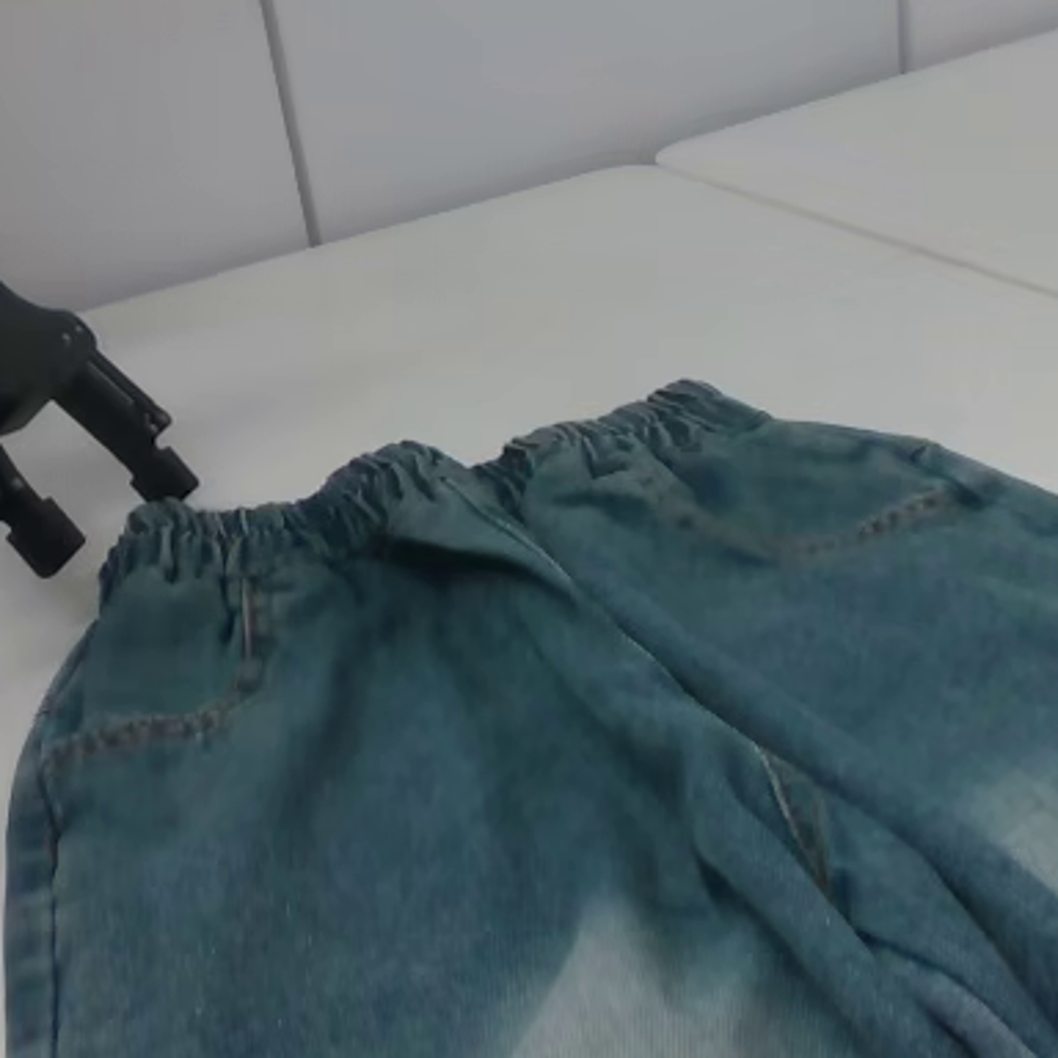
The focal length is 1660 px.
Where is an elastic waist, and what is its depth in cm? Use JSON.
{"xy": [343, 508], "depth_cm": 55.1}
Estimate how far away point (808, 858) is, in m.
0.356
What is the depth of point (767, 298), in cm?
71.0
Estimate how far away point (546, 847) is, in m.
0.392
